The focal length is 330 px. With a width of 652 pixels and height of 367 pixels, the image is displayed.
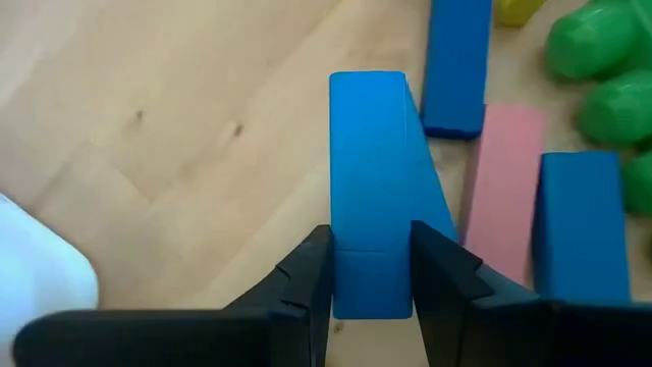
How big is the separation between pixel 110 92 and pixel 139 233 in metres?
0.073

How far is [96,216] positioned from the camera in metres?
0.158

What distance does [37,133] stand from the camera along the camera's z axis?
0.164 meters

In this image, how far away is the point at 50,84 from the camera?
6.57 inches

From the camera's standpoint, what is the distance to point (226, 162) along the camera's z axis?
15.7 centimetres

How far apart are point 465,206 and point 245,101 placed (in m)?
0.112

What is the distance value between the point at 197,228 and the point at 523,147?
0.483 ft

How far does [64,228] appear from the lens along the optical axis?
0.519 feet

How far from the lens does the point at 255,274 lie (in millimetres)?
150

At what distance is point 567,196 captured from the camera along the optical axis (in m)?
0.131

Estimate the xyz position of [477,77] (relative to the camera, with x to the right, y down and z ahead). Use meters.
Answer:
(0.063, -0.046, 0.140)

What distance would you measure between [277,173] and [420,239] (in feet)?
0.273

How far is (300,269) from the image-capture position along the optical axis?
0.243 ft

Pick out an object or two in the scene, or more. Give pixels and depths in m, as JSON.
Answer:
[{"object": "long blue bar", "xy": [369, 184], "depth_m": 0.098}]

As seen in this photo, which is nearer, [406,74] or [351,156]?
[351,156]

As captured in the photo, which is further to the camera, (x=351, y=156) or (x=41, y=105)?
(x=41, y=105)

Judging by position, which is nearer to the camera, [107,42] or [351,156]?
[351,156]

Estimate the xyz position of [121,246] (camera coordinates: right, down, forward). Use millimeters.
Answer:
(-98, 28, 155)
